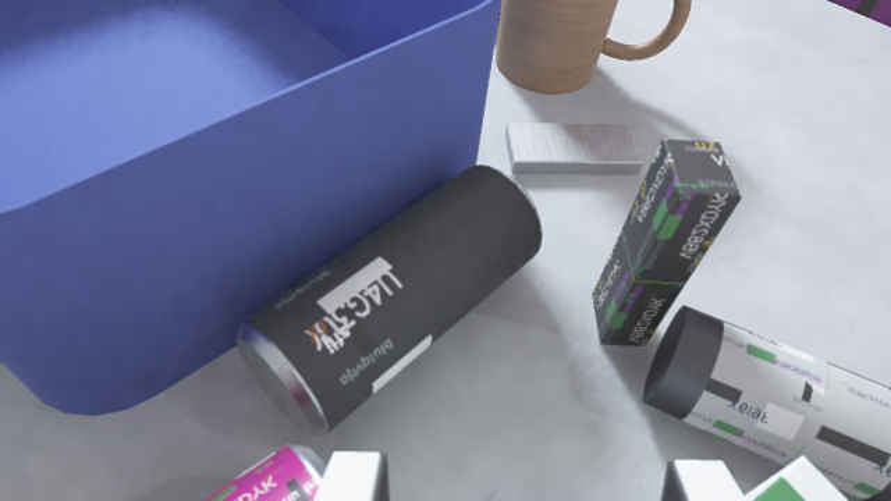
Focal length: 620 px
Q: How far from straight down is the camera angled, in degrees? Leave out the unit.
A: 38
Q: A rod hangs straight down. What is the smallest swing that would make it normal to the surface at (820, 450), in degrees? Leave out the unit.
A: 63
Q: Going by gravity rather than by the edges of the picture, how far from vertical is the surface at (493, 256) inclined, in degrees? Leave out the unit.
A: 34
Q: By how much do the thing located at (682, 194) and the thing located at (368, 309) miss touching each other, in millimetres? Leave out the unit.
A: 30
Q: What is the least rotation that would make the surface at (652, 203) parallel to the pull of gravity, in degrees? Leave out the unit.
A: 0
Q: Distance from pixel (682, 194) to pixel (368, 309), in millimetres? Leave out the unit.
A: 118
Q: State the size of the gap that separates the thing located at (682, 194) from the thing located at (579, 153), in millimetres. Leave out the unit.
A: 83
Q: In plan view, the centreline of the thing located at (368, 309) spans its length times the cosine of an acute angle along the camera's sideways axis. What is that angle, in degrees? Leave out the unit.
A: 46
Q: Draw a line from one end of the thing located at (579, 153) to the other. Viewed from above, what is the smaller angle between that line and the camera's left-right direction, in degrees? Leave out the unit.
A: 4
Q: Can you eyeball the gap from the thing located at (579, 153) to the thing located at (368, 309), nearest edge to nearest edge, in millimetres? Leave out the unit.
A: 46
